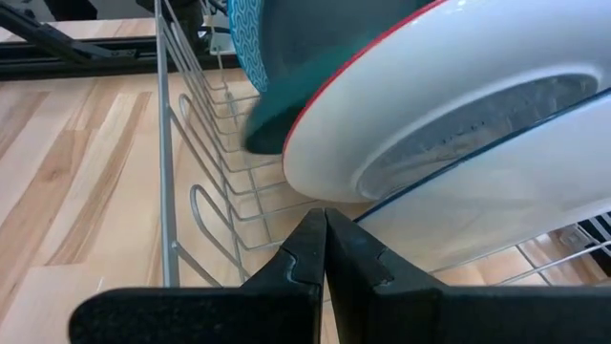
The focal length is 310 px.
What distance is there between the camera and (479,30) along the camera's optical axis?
0.248ft

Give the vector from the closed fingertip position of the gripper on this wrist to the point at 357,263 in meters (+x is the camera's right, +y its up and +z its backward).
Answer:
(0.001, -0.002, 0.041)

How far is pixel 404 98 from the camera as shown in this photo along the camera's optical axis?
8.9 cm

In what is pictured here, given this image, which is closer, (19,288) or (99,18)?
(19,288)

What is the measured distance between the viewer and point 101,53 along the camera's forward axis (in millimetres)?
357

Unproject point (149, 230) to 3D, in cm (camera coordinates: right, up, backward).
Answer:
(-11.1, -4.4, -22.4)

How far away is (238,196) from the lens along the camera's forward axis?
9.48 inches

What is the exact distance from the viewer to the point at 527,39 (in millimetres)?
77

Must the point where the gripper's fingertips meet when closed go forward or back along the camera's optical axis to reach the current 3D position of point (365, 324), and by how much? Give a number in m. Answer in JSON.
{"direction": "back", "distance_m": 0.047}

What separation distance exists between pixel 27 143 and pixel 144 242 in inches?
6.58

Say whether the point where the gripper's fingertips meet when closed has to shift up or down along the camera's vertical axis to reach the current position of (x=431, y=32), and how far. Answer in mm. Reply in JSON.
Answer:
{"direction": "up", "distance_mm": 52}

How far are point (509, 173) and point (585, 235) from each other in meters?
0.198

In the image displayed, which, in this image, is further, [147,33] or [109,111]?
[147,33]

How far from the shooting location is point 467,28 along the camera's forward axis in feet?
0.248

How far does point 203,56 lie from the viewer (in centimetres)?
35.1

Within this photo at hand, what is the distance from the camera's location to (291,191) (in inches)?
9.53

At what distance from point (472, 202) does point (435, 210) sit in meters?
0.010

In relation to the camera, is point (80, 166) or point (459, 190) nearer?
point (459, 190)

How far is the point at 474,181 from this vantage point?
3.39 inches

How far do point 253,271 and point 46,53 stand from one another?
1.217 feet

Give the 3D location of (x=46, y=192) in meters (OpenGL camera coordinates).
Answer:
(-0.205, -0.018, -0.246)

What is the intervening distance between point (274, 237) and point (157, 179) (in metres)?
0.111

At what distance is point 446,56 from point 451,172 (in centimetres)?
3.0

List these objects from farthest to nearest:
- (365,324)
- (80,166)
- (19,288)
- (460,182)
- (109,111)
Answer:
(109,111), (80,166), (19,288), (460,182), (365,324)

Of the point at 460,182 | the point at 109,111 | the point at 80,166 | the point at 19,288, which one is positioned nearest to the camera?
the point at 460,182

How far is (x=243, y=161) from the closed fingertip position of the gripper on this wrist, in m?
0.167

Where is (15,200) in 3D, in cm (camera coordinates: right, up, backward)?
(-22.6, -2.4, -24.2)
